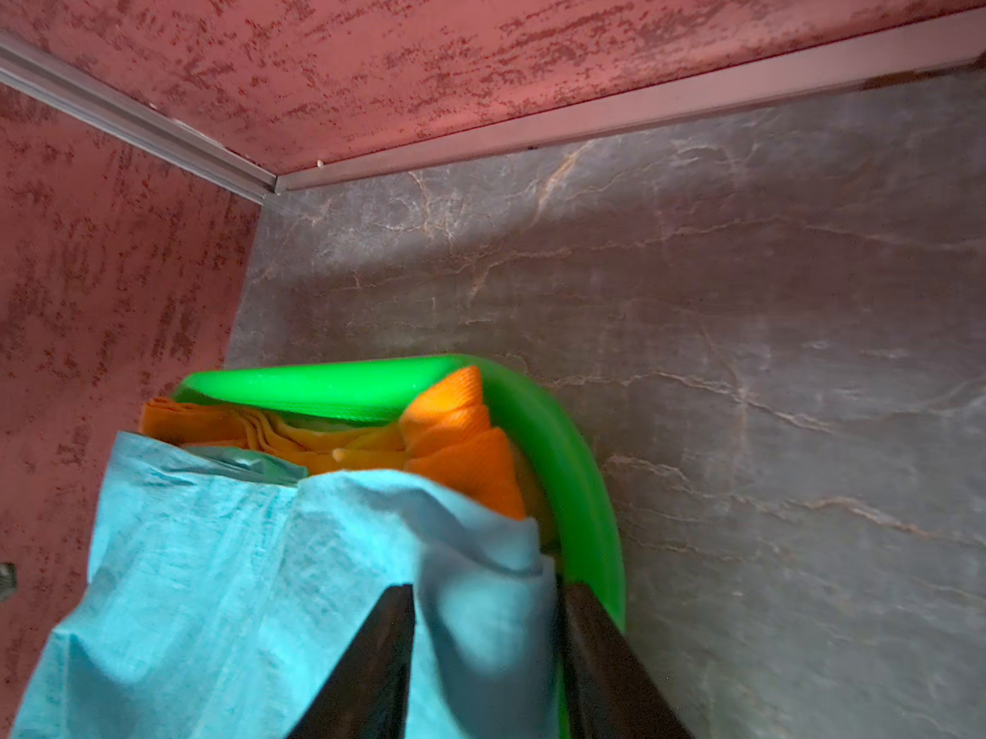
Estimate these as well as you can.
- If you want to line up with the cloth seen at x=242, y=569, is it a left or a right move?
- Relative to the gripper, the cloth seen at x=242, y=569 is on the left.
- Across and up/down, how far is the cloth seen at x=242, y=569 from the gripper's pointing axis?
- In the tool frame, pointing the fingers straight at the cloth seen at x=242, y=569 calls for a shift of 13.2 cm to the left and 10.7 cm down.
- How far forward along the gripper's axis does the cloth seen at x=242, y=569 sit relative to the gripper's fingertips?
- Depth-wise, along the approach, the cloth seen at x=242, y=569 lies in front of the fingers by 9.9 cm.
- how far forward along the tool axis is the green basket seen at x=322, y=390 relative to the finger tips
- Along where the gripper points, the separation between its tips and the green basket is 13.4 cm.
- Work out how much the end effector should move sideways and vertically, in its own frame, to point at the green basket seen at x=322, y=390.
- The sideways and vertical offset from the gripper's axis to the green basket seen at x=322, y=390 is 8.6 cm to the left and 2.1 cm down.
